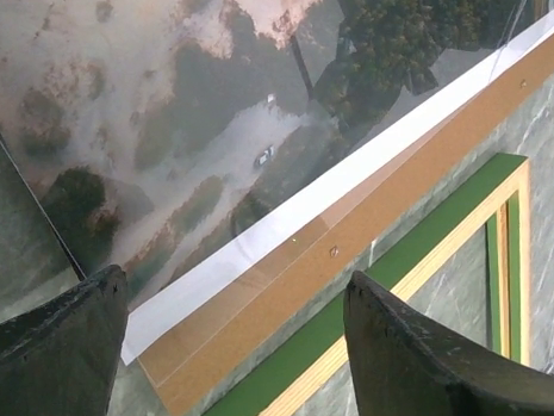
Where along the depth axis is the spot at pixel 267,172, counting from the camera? 198 mm
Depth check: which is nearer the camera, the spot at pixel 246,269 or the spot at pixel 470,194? the spot at pixel 246,269
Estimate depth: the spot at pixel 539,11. 325 mm
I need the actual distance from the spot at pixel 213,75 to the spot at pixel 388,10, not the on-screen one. 97 mm
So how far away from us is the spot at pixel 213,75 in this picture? 170 mm
